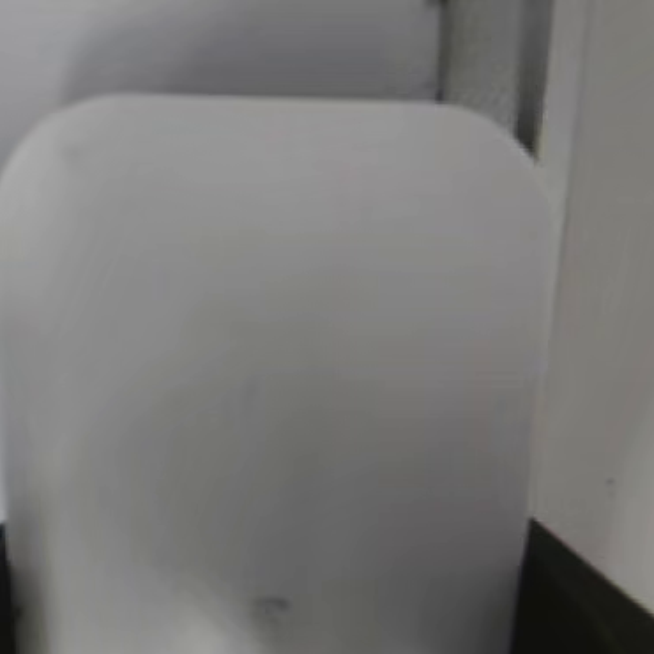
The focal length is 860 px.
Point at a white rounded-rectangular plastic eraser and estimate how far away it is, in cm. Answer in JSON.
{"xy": [271, 308], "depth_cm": 9.3}
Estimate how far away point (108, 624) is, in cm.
10.1
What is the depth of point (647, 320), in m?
0.139
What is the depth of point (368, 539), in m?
0.099
